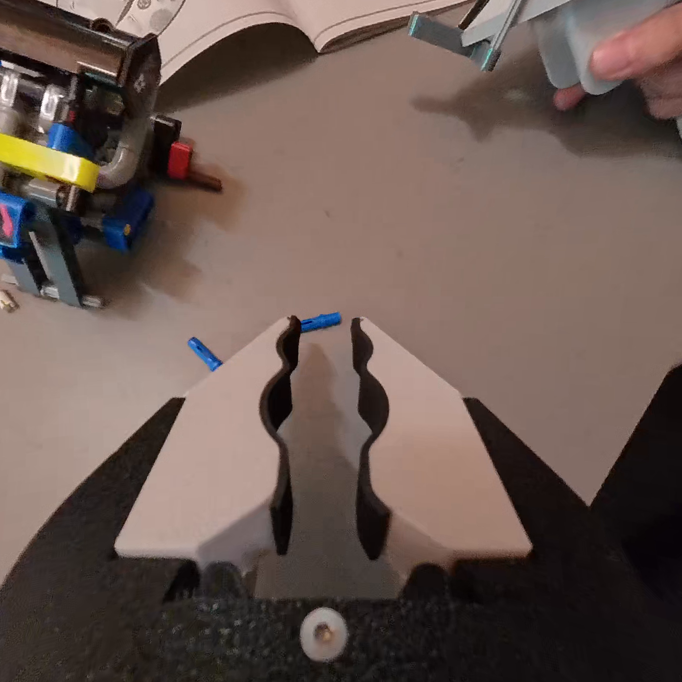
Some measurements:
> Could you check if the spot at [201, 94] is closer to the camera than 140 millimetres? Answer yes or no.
No
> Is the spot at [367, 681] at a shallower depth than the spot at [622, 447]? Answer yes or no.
Yes
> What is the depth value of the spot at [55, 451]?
150 millimetres
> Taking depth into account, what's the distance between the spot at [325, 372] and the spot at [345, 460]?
39 millimetres
